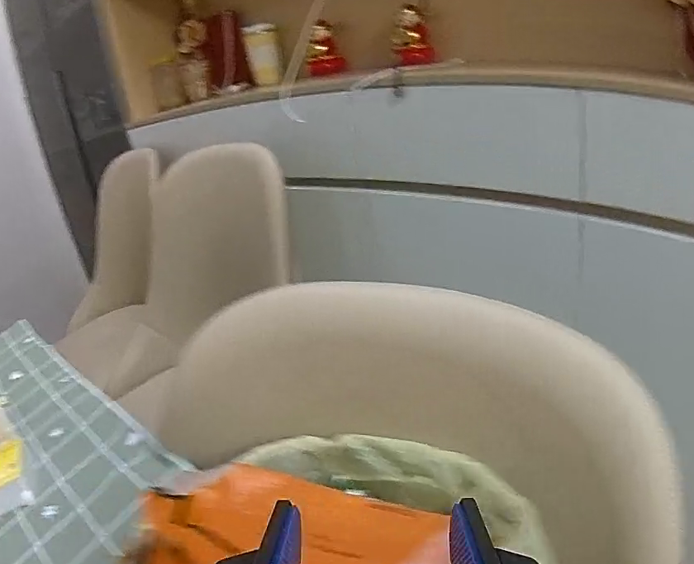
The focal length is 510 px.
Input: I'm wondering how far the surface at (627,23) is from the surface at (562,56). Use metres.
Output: 0.155 m
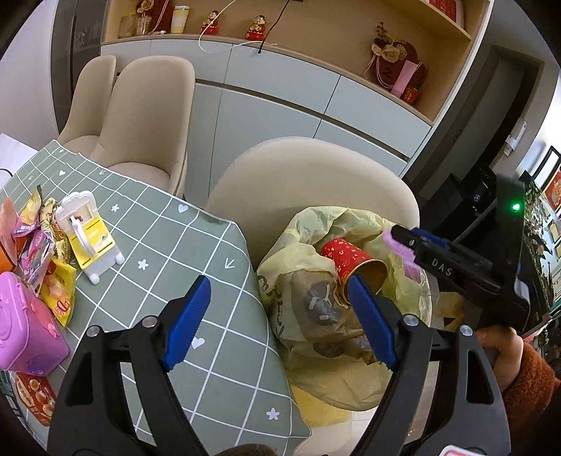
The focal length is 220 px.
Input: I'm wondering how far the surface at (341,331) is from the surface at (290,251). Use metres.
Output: 0.093 m
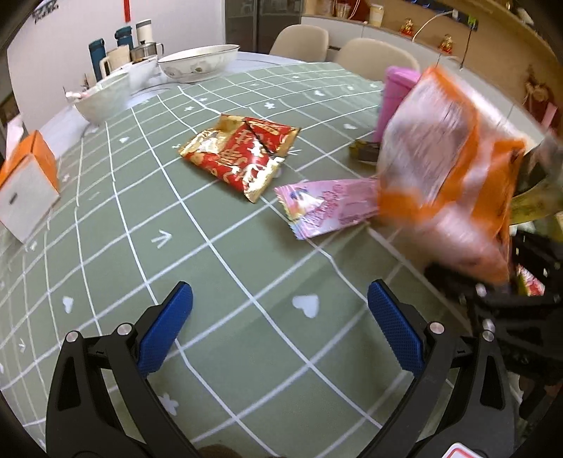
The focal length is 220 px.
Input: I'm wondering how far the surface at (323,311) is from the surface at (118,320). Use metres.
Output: 0.122 m
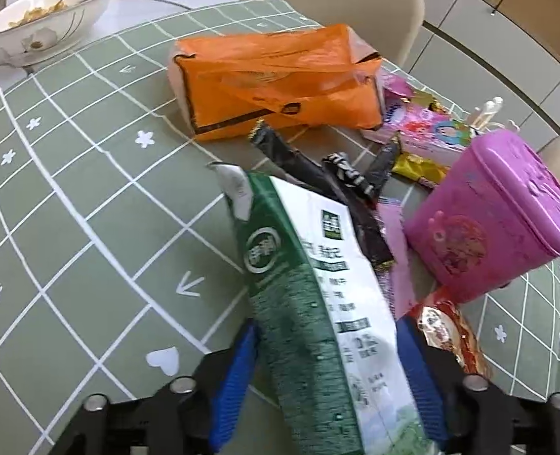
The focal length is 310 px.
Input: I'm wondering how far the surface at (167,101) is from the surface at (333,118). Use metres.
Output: 0.127 m
